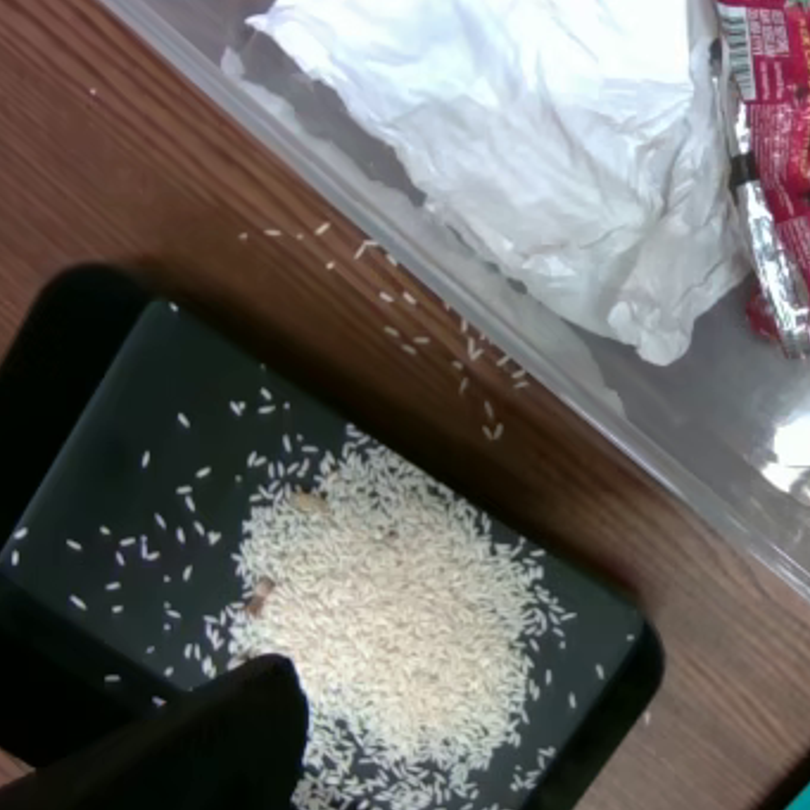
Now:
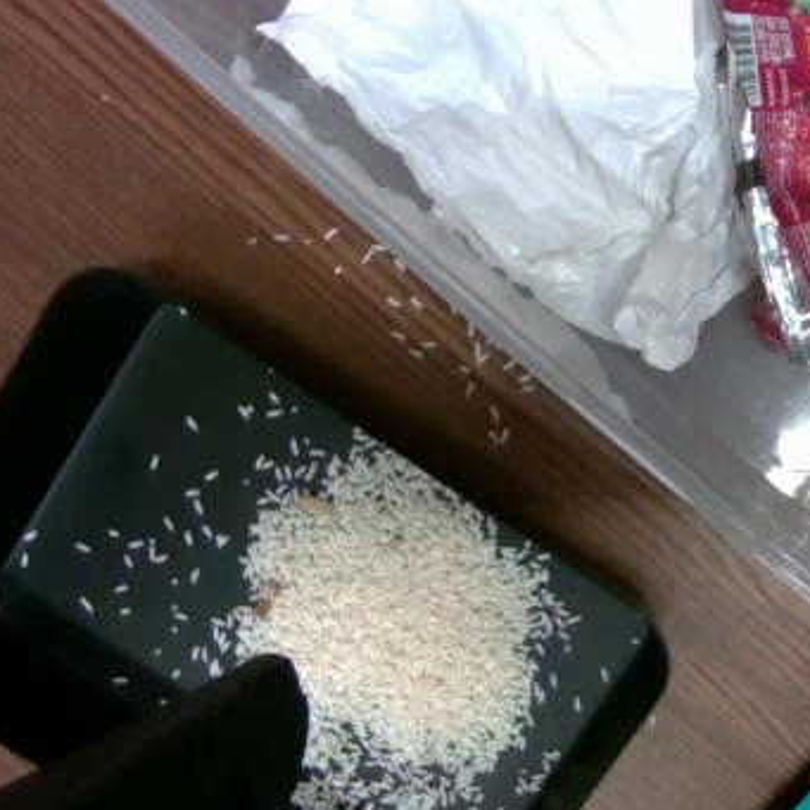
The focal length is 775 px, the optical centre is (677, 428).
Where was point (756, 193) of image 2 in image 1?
[750, 187]
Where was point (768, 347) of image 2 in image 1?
[763, 343]
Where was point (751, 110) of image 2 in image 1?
[746, 104]
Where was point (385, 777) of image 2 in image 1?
[380, 775]
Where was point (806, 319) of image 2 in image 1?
[801, 314]
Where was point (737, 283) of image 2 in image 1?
[731, 278]
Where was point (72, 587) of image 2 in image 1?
[63, 585]
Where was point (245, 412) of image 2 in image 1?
[237, 408]
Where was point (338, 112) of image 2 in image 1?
[329, 106]
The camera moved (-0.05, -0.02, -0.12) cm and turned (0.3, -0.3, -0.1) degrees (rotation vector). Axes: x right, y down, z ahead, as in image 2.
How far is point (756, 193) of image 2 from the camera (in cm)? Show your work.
Same point in image 1: (750, 187)
Lens distortion: small
Corrected for the turn = (750, 187) rotated by (-0.3, 0.3, 0.1) degrees = (754, 191)
Shift in x = 754 − 756 = -2 px, too small to triangulate
Depth ≈ 26.5 cm
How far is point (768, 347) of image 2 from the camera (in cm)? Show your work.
Same point in image 1: (763, 343)
Lens distortion: small
Corrected for the turn = (763, 343) rotated by (-0.3, 0.3, 0.1) degrees = (767, 347)
Shift in x = 767 − 768 = -1 px, too small to triangulate
Depth ≈ 31.5 cm
